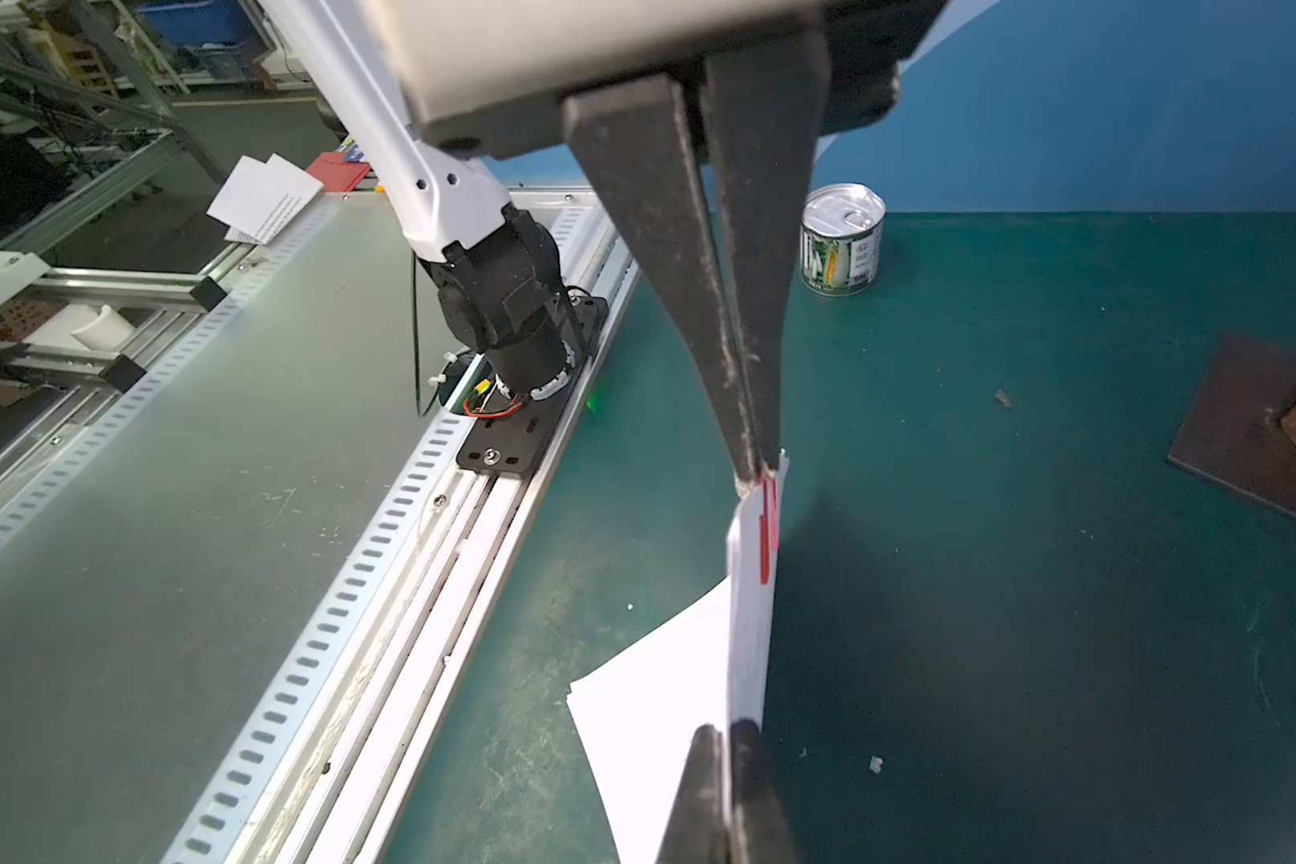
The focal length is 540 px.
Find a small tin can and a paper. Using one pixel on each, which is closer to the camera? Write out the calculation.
Small tin can: pixel (845, 209), depth: about 51.1 cm
Paper: pixel (266, 192), depth: about 76.7 cm
Depths: 51.1 < 76.7
Closer to the camera: small tin can
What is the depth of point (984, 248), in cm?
55.1
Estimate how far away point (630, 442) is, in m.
0.465
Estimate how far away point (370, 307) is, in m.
0.631
